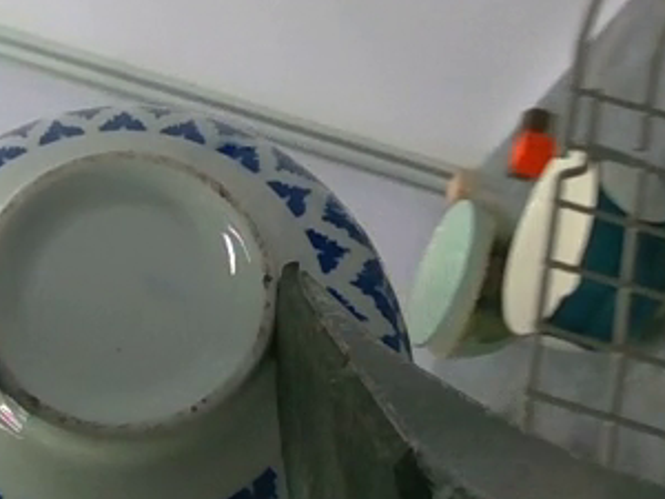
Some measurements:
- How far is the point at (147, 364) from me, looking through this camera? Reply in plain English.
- It's 141 mm away.
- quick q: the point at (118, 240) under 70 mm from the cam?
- no
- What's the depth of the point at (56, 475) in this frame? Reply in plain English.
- 140 mm or so.
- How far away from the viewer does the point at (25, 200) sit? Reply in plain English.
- That's 147 mm.
